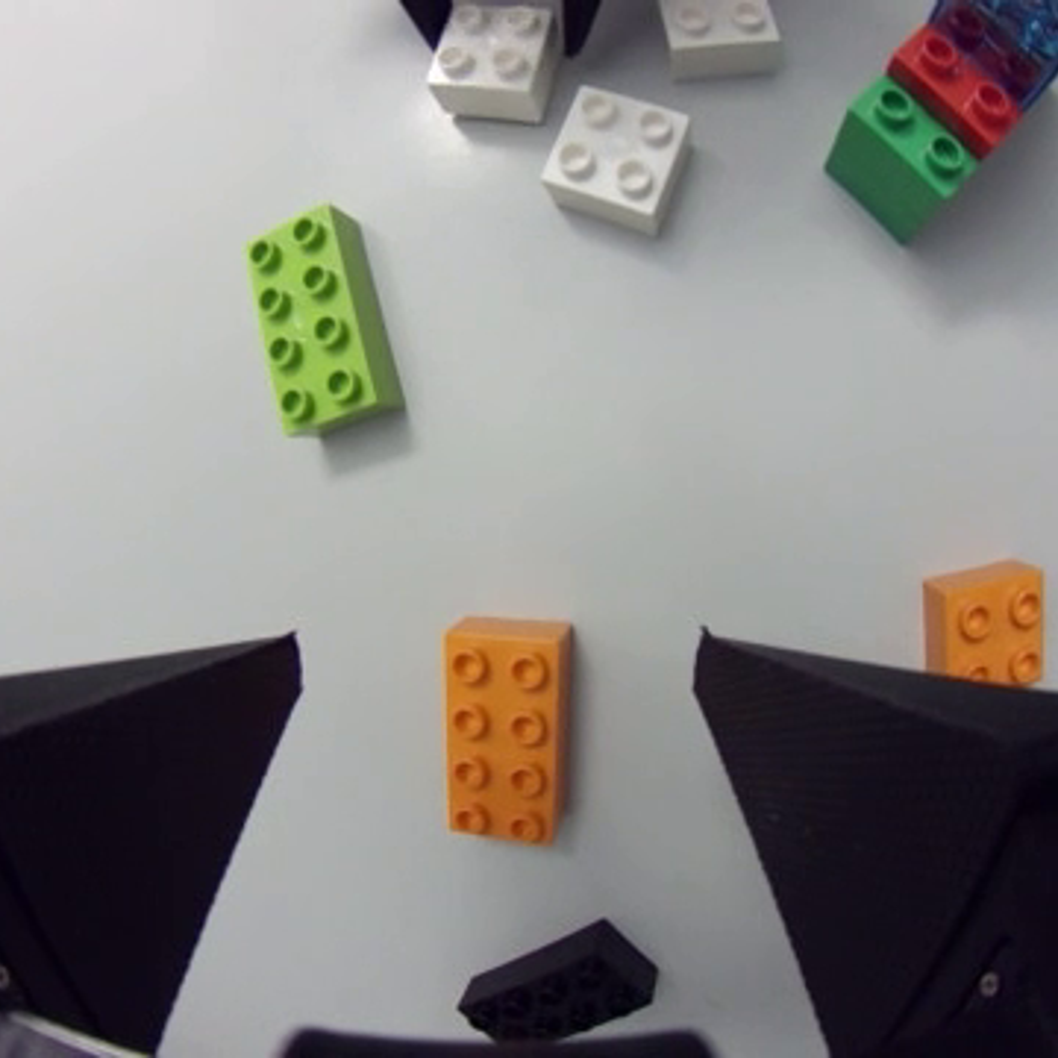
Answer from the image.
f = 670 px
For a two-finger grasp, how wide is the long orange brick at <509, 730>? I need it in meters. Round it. ~0.03m
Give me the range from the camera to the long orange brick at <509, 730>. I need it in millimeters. ~166mm
